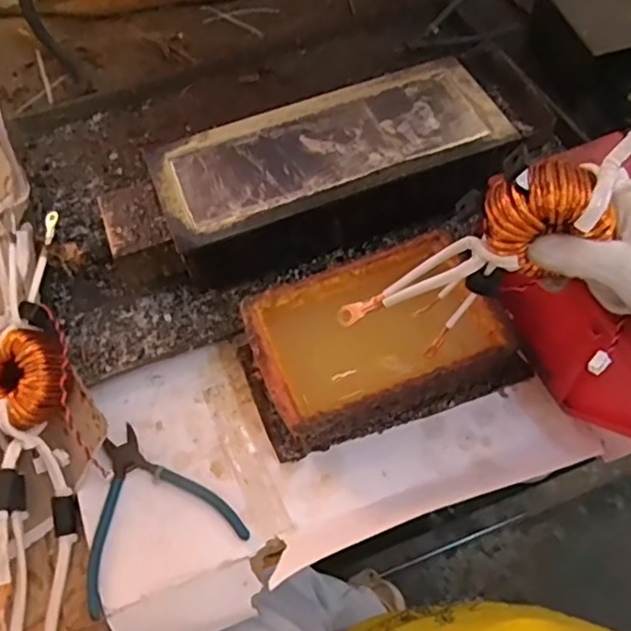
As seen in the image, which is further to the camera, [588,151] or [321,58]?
[321,58]

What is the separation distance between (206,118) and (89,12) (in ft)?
0.979

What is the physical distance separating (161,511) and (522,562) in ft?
2.962

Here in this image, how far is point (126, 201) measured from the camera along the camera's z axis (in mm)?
597

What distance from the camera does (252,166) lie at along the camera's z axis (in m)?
0.596

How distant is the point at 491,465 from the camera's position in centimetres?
50.8

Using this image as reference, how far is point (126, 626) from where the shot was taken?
469mm

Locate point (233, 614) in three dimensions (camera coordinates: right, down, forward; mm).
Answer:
(-64, 233, 485)

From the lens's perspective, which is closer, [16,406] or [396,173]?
[16,406]

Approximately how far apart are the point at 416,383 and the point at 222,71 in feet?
1.689

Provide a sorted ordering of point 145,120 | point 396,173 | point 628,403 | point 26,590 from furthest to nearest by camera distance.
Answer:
point 145,120 > point 396,173 > point 26,590 > point 628,403

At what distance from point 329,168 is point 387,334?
16.8 centimetres

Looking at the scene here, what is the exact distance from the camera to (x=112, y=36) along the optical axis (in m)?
0.871

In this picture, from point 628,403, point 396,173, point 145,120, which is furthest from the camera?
point 145,120

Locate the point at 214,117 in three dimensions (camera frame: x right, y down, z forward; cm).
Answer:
(-12.2, -24.1, 75.6)

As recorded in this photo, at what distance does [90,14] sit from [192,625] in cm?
81.1

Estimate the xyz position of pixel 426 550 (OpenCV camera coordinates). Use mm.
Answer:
(193, 406, 1078)

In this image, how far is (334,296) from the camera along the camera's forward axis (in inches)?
21.64

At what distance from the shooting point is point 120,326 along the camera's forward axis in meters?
0.602

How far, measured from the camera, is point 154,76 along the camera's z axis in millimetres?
798

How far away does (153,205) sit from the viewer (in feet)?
1.928

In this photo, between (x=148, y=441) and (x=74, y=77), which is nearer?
(x=148, y=441)

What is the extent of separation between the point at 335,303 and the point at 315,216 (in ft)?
0.276
